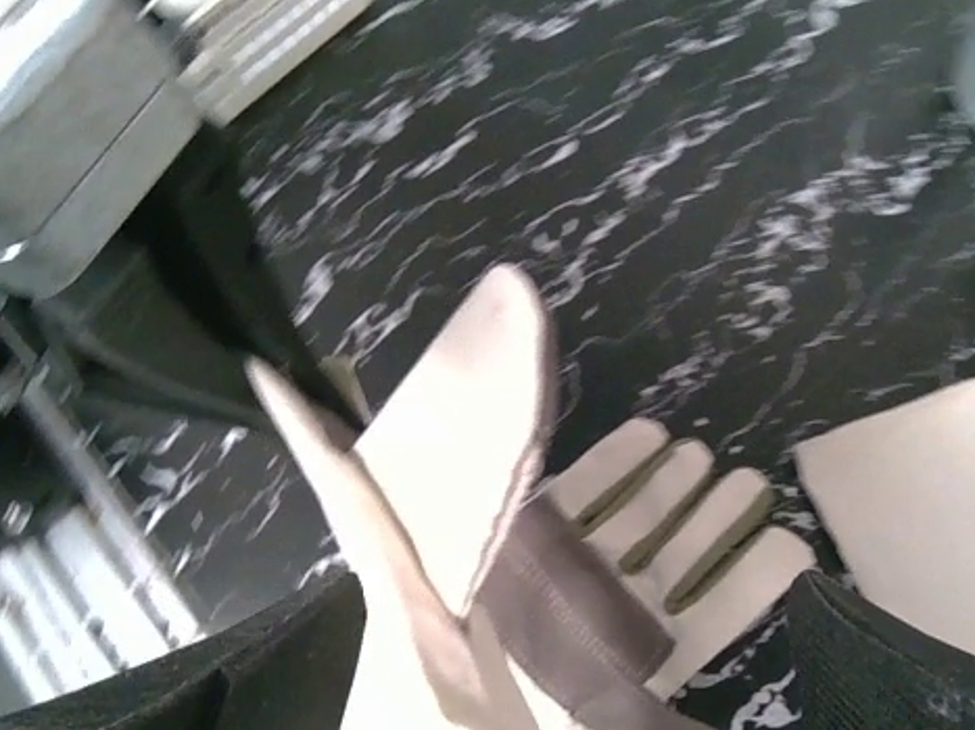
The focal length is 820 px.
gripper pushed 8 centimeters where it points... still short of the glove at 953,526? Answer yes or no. yes
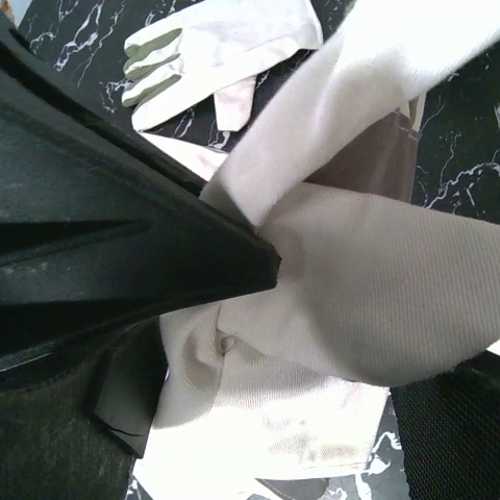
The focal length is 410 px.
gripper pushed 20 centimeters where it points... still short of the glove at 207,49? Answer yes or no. yes
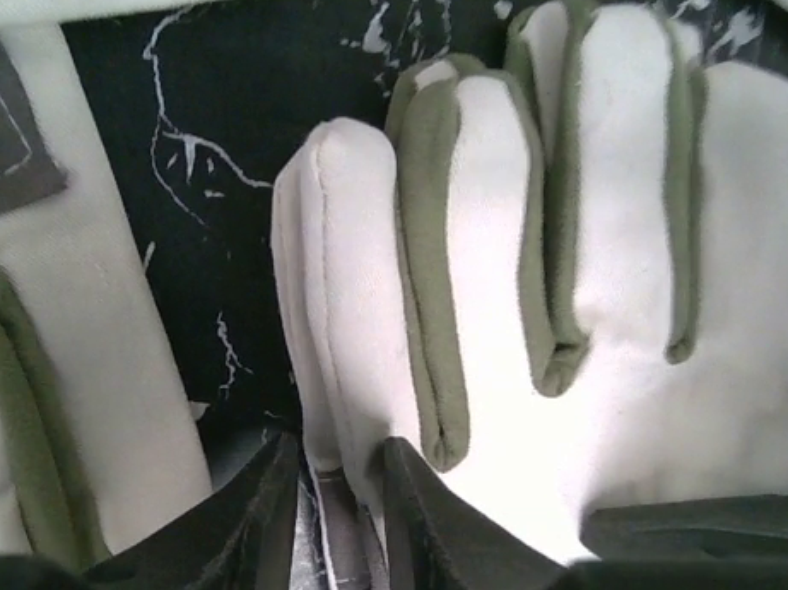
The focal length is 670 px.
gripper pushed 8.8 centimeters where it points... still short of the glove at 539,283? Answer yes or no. no
